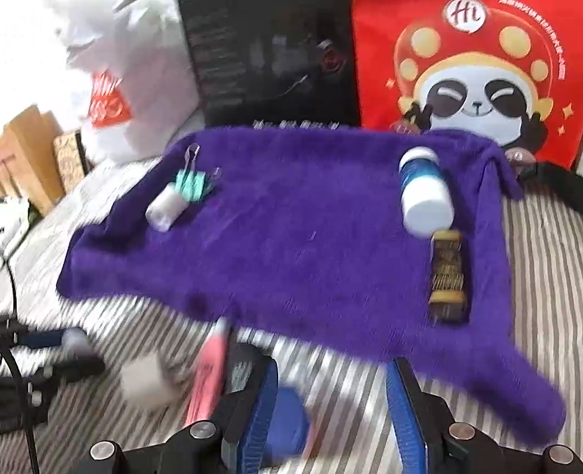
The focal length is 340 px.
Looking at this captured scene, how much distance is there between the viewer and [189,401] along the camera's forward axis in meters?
0.181

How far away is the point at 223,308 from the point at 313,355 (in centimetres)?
6.1

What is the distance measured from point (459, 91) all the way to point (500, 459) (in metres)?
0.295

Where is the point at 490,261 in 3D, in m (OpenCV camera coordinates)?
(0.117, 0.012, 0.177)

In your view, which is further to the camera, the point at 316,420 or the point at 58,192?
the point at 58,192

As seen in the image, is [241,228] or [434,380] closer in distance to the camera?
[434,380]

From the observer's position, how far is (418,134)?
28.9 centimetres

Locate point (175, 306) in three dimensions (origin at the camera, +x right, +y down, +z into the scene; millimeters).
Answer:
(-80, 46, 221)

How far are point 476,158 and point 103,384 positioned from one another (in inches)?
13.54

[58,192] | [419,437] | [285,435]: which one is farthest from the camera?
[58,192]

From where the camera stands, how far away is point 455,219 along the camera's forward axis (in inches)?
9.62

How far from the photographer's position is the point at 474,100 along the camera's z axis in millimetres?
258

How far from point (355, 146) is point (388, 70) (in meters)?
0.082

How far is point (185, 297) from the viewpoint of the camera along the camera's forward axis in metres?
0.205

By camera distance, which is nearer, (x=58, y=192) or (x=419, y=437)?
(x=419, y=437)

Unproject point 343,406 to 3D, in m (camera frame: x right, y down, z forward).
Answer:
(0.026, 0.089, 0.162)

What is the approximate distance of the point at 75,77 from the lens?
38.5 centimetres

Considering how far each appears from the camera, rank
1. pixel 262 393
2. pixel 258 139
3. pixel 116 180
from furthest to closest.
pixel 116 180, pixel 258 139, pixel 262 393

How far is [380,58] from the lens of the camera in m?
0.280

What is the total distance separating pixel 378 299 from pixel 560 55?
0.263 m

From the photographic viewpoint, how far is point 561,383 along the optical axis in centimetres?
13.6

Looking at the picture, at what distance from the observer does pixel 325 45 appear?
307 millimetres

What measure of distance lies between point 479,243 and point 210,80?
35.5cm
